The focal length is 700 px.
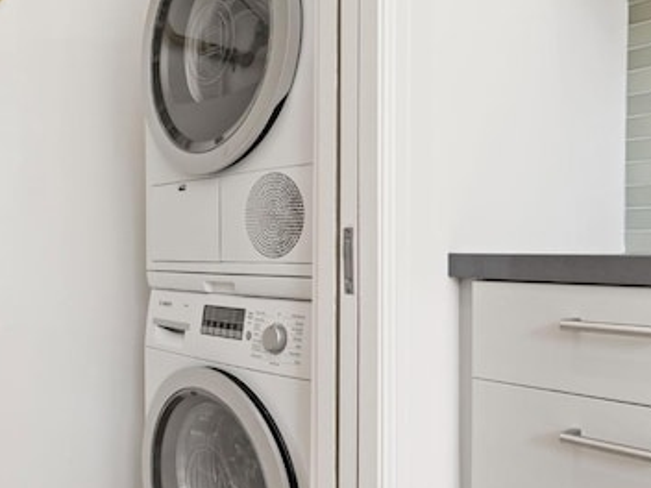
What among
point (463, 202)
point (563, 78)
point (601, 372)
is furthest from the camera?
point (563, 78)

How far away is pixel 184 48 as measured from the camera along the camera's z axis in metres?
1.45

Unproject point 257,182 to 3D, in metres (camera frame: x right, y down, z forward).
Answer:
(-0.12, -0.11, 1.26)

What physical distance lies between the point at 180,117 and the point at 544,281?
788 millimetres

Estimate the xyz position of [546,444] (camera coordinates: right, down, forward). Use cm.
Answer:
(31, 29, 103)

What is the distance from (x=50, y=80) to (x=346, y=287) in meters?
1.02

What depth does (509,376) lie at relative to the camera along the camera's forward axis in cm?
107

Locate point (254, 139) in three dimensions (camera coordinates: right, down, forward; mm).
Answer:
(-127, -184, 1227)

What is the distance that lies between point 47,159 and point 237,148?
65 centimetres

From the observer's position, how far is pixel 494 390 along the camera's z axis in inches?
43.0

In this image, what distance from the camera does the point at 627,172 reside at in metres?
1.60

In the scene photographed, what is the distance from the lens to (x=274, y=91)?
1190mm

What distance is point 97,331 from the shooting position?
1.75 m

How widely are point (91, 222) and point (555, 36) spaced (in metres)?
1.15

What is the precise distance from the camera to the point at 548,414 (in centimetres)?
103

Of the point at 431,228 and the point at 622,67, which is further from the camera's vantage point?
the point at 622,67

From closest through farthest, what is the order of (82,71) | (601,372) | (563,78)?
(601,372) < (563,78) < (82,71)

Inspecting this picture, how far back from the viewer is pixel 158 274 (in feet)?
4.99

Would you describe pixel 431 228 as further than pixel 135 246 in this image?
No

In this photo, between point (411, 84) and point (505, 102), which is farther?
point (505, 102)

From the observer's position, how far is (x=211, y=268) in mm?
1368

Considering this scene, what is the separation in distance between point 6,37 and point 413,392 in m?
1.23

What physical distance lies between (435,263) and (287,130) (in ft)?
1.13
